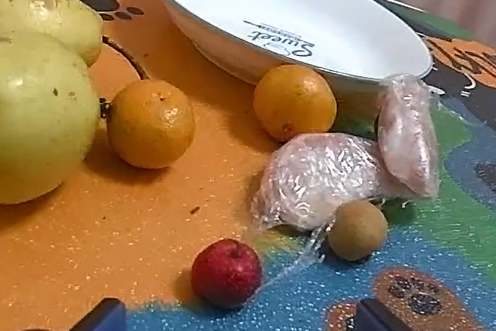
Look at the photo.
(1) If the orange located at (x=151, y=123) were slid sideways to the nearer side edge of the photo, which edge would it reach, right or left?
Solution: left
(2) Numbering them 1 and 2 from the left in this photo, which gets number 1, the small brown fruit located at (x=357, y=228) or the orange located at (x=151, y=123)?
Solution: the orange
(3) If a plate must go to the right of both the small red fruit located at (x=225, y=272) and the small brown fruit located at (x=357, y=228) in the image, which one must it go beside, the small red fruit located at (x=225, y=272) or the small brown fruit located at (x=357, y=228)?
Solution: the small brown fruit
